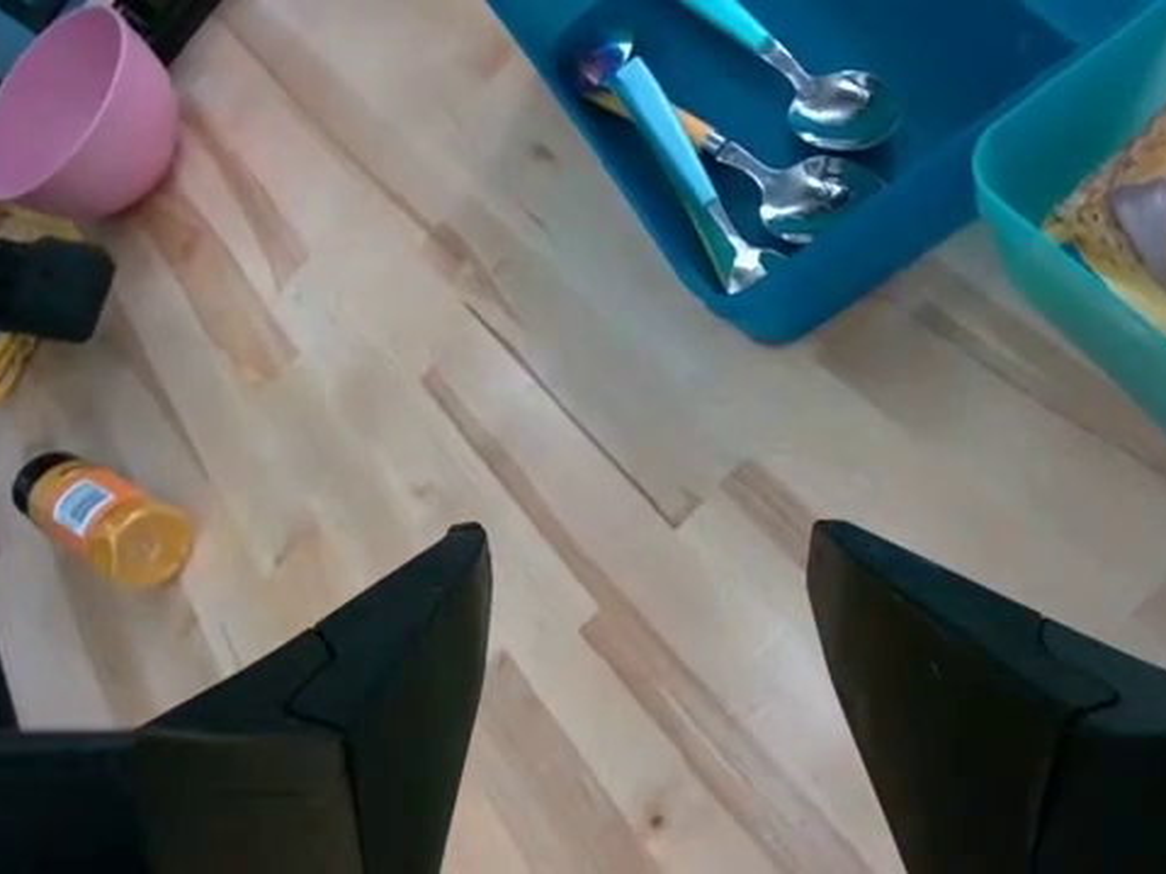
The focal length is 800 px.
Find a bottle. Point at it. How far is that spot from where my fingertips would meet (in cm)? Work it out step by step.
Where the fingertips would meet: pixel (671, 568), depth ≈ 10.9 cm
Bottle: pixel (108, 523), depth ≈ 40.7 cm
Ahead = object depth − fingertip depth = 40.7 − 10.9 = 29.8 cm
Right of the fingertips ≈ -26.1 cm
Down from the fingertips ≈ 2.8 cm
Straight-line distance = √(ahead² + right² + down²) = √(29.8² + (-26.1)² + 2.8²) = 39.7 cm
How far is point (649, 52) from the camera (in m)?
0.395
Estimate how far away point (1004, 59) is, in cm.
31.5
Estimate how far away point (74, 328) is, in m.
0.470
